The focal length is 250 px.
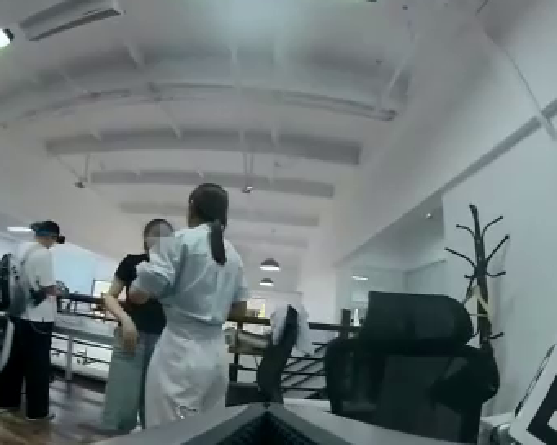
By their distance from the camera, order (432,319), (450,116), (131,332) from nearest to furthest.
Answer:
(432,319), (131,332), (450,116)

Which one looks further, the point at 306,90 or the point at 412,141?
the point at 306,90

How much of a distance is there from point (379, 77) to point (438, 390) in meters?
2.852

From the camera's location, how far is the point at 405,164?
251.2cm

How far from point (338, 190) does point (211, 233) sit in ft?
13.870

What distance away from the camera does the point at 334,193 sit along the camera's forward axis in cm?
489.8

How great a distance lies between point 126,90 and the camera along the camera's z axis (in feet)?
8.647

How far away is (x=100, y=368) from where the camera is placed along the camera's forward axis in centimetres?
219.8

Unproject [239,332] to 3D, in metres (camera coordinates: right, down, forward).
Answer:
(-0.349, 0.975, 2.026)

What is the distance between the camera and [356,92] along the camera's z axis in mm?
2661

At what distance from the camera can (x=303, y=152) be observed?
3879 millimetres

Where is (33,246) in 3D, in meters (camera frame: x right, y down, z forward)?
(-1.850, 0.072, 1.402)

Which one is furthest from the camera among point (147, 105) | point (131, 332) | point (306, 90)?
point (147, 105)

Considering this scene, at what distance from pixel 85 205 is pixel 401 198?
16.814 feet

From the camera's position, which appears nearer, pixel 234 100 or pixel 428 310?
pixel 428 310

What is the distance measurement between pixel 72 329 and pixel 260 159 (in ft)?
11.658

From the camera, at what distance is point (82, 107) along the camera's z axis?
2.635 metres

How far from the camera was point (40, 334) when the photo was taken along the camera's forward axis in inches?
48.35

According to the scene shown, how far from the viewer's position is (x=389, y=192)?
2.802 meters

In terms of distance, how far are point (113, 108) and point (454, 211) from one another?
4224 mm

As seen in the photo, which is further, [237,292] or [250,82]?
[250,82]

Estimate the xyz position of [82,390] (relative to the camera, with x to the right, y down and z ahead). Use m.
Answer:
(-2.053, 1.625, 1.723)

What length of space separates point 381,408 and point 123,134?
15.482 ft
